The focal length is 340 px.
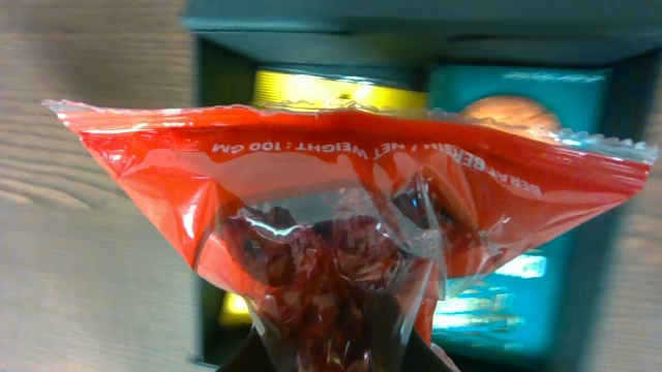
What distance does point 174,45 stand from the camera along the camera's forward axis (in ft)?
0.799

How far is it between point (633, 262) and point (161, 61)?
0.346 m

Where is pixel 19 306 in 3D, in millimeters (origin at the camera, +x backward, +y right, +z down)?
(-325, -302, 119)

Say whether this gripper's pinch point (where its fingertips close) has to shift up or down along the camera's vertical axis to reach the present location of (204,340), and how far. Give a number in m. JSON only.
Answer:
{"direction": "down", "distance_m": 0.054}

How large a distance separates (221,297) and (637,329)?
0.865 ft

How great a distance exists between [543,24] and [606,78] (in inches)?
1.81

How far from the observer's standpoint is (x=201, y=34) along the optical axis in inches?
6.66

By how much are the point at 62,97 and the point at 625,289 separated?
433mm

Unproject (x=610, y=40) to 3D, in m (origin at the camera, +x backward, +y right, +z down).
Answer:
(-0.133, 0.113, -0.058)

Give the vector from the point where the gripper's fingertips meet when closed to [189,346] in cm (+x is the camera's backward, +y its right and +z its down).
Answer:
(-19.6, -12.1, 10.7)

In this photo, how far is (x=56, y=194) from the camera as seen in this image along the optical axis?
0.291 meters

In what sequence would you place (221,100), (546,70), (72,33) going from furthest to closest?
1. (72,33)
2. (221,100)
3. (546,70)

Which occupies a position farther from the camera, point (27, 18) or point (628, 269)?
point (27, 18)

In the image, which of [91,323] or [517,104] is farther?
[91,323]

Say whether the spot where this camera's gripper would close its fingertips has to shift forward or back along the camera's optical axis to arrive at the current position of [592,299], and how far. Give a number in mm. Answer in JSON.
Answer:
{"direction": "forward", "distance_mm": 54}

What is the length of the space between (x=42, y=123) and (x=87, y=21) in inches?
3.79

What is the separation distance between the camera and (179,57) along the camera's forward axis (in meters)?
0.244

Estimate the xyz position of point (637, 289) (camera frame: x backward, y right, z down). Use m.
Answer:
(-0.209, 0.194, 0.066)

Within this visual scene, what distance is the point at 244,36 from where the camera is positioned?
171mm

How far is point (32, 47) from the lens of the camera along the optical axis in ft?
0.883

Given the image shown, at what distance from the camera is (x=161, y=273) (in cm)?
28.3

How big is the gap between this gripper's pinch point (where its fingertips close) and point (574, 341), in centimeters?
13.9

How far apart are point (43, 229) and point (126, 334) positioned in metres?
0.121

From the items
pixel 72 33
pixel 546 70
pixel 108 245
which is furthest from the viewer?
pixel 108 245

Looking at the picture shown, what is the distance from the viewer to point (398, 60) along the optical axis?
191 mm

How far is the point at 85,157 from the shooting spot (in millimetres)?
278

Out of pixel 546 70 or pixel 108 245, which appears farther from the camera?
pixel 108 245
